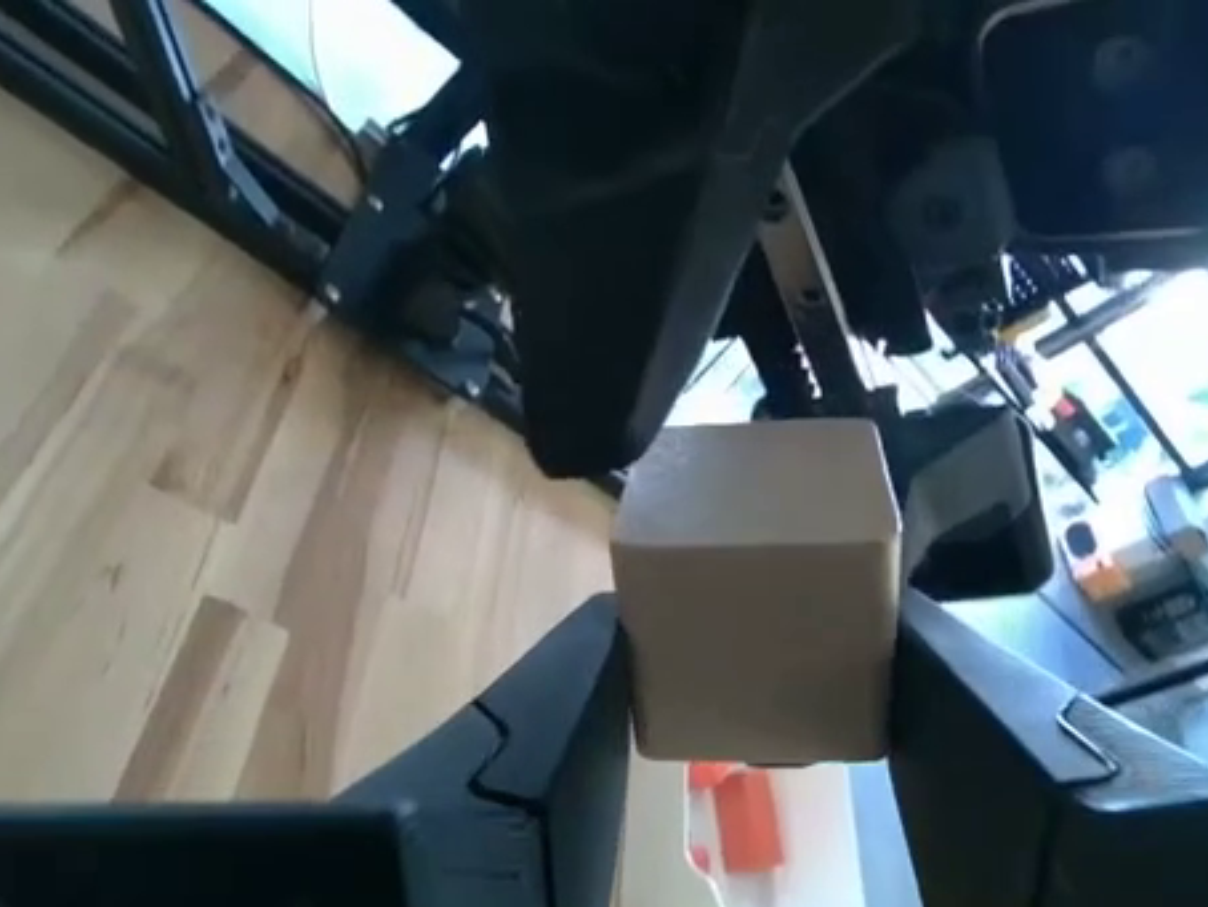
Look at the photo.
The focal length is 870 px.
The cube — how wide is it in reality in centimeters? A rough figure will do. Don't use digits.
three centimetres
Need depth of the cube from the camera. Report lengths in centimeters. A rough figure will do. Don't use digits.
nine centimetres
